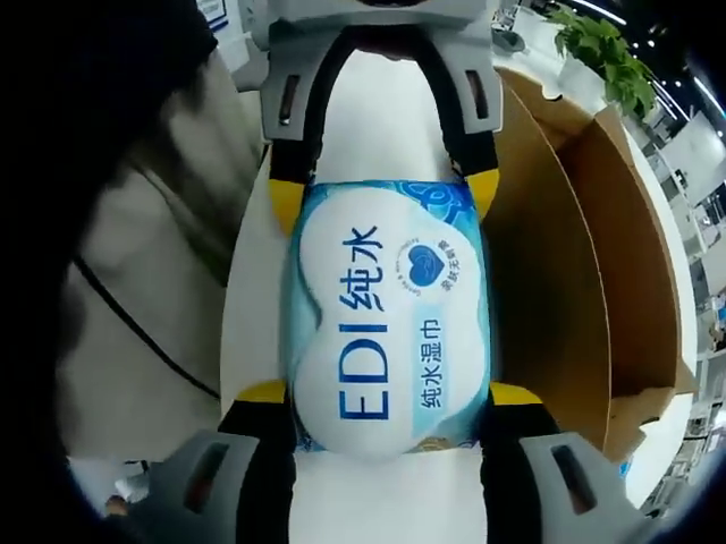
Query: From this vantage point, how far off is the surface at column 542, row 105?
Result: Around 149mm.
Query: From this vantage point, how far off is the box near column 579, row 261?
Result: Around 80mm.
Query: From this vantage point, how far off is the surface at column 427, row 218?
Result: Around 100mm.
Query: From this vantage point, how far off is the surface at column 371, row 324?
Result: Around 85mm.
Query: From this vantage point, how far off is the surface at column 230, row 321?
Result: Around 137mm.
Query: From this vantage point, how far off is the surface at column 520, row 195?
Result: Around 125mm.
